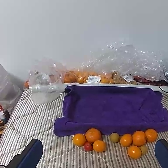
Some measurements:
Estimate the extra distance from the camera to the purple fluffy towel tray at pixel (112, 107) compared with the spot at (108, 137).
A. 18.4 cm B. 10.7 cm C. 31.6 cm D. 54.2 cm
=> B
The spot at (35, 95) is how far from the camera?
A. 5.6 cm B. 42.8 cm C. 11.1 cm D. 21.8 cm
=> B
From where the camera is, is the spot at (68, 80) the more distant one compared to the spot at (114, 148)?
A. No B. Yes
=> B
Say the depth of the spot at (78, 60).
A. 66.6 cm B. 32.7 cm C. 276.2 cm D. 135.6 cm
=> A
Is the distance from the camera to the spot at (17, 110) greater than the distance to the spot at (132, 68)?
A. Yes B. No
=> B
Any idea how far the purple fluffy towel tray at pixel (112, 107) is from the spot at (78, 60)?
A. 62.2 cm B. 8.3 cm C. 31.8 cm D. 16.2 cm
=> C
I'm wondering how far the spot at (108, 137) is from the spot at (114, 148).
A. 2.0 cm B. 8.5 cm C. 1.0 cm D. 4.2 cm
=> D
